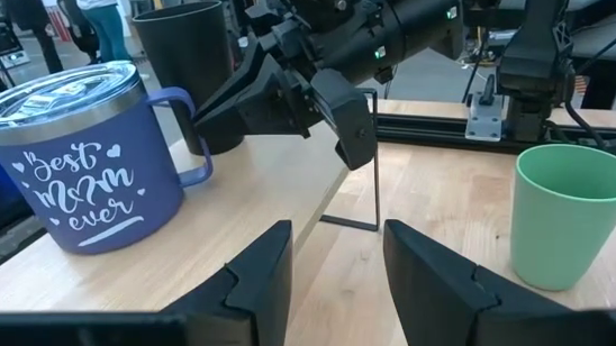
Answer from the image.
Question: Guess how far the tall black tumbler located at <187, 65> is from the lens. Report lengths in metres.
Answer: 0.301

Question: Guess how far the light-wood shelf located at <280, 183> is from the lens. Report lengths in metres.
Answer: 0.299

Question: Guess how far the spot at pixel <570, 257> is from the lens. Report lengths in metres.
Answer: 0.302

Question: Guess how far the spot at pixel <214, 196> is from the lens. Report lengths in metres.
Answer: 0.298

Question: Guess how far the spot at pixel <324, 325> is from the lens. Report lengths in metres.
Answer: 0.348

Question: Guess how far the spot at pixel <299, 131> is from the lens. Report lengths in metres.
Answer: 0.257

